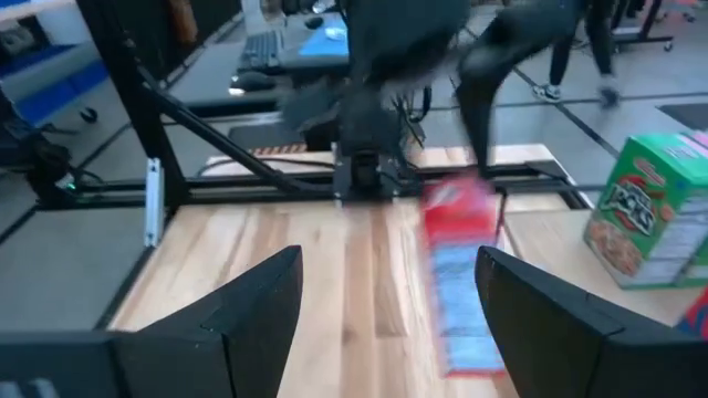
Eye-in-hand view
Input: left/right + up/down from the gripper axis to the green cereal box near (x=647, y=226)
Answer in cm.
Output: Right 22.6 centimeters, down 6.4 centimeters.
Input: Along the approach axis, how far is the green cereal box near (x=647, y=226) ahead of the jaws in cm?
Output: 16.8 centimeters.
